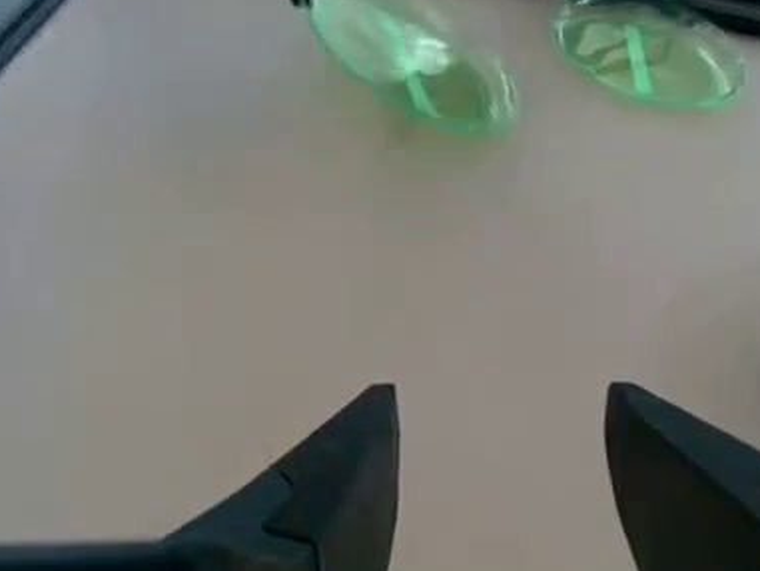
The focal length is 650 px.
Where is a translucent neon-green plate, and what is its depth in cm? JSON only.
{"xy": [651, 50], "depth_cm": 49.6}
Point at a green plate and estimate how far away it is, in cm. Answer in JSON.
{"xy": [381, 30], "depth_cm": 40.6}
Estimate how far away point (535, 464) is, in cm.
26.8
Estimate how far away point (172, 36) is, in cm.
41.1
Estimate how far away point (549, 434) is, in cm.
27.8
